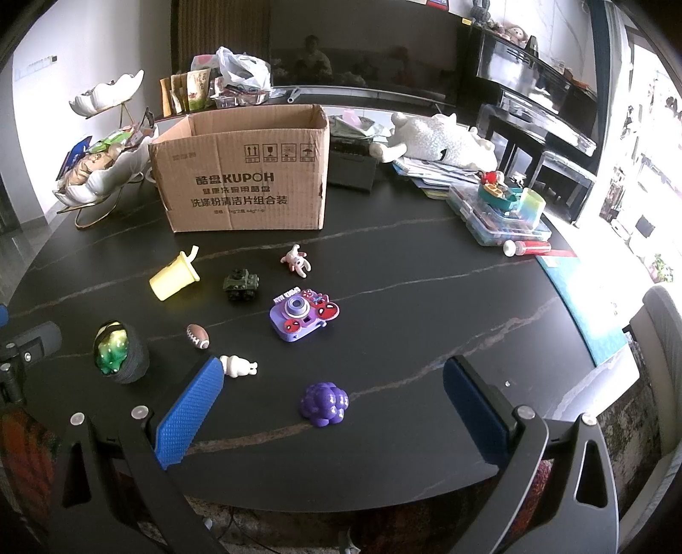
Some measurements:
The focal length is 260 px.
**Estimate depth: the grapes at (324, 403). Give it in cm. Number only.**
18.8

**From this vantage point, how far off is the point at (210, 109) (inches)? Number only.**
44.4

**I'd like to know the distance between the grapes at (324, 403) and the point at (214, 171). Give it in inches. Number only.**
11.1

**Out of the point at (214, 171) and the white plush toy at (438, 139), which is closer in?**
point at (214, 171)

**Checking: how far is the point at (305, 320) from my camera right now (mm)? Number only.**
256

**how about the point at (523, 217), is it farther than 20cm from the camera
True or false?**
true

